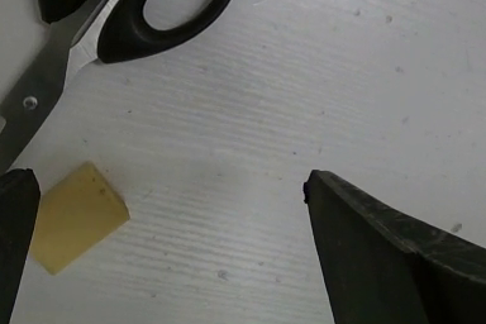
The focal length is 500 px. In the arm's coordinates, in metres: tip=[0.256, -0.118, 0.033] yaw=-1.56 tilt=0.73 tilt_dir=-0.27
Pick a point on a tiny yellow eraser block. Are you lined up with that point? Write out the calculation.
Tiny yellow eraser block: pixel (81, 208)
Where the gripper would land if lowered vertically: (156, 158)
Error right in the picture ≈ -0.026 m
Error up in the picture ≈ -0.013 m
Picture right, in the arm's axes = (cos(yaw), sin(yaw)) = (cos(-1.56), sin(-1.56)) = (0.011, -1.000)
Picture up, in the arm's axes = (-sin(yaw), cos(yaw)) = (1.000, 0.011)
Move = error right * picture right + error up * picture up = -0.026 * (0.011, -1.000) + (-0.013) * (1.000, 0.011) = (-0.013, 0.026) m
Target = tip + move = (0.256, -0.118) + (-0.013, 0.026) = (0.243, -0.092) m
Length of the move = sqrt((-0.013)^2 + 0.026^2) = 0.029 m
Lined up (within 0.02 m)? 0.029 >= 0.02, so no
